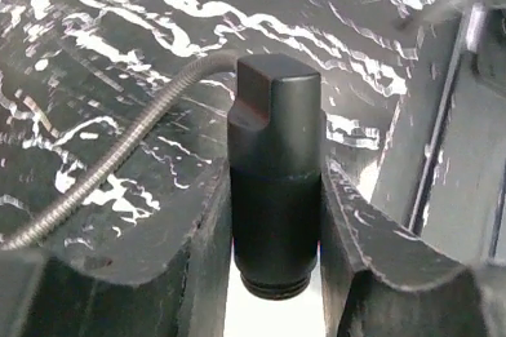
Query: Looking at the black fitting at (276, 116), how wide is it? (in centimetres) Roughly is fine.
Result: The black fitting at (276, 116): about 2 centimetres.
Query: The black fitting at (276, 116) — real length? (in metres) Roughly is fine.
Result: Roughly 0.06 metres at its longest.
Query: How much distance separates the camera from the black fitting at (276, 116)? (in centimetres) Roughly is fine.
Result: Looks like 12 centimetres.
